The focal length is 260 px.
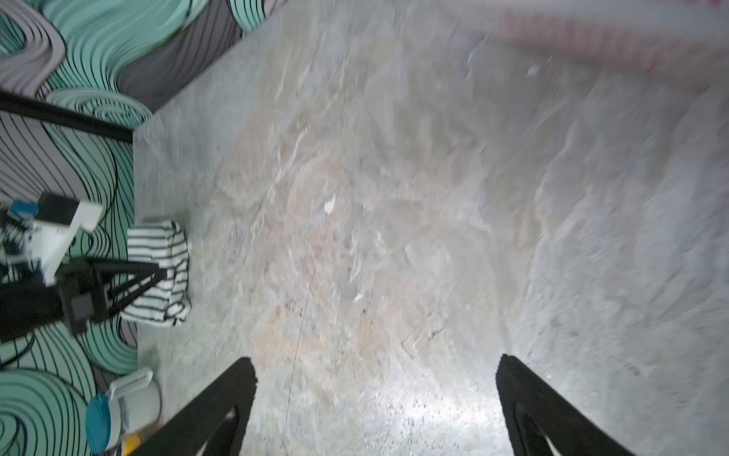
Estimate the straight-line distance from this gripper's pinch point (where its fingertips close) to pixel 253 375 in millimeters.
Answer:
45

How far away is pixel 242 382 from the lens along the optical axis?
89mm

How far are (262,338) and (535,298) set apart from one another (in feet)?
1.151

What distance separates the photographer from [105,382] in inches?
21.02

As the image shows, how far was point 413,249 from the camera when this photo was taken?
0.273 m

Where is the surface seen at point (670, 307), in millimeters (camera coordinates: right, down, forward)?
(211, 55, 182)

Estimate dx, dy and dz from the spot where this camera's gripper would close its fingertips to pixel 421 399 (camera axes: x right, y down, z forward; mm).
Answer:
(50, 116, 166)

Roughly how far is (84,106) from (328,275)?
26.93 inches

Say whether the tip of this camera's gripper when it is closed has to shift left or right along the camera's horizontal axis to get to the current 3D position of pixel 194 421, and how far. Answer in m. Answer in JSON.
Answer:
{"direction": "left", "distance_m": 0.047}

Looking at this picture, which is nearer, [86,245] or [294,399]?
[294,399]

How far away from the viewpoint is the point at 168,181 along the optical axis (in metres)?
0.525

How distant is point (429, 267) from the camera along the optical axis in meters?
0.264

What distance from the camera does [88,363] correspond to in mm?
519

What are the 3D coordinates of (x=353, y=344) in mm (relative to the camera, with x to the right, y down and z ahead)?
(-24, 132, 301)

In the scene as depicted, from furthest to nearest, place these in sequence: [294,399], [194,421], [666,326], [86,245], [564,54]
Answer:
1. [86,245]
2. [294,399]
3. [564,54]
4. [666,326]
5. [194,421]

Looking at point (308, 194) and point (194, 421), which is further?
point (308, 194)

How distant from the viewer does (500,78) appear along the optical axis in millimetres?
241

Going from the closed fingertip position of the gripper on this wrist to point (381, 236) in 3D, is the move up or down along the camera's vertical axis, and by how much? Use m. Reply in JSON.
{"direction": "up", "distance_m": 0.037}

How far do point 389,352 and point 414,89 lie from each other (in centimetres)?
27.1

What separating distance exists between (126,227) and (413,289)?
0.726 m

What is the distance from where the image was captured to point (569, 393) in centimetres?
20.5

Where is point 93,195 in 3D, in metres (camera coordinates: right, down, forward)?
(-0.631, -0.062, 0.576)

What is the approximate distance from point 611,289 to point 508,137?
5.55 inches

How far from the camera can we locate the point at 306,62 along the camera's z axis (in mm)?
361

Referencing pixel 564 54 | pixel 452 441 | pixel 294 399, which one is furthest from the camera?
pixel 294 399

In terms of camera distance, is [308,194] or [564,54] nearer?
[564,54]

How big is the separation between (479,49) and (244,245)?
39.2cm
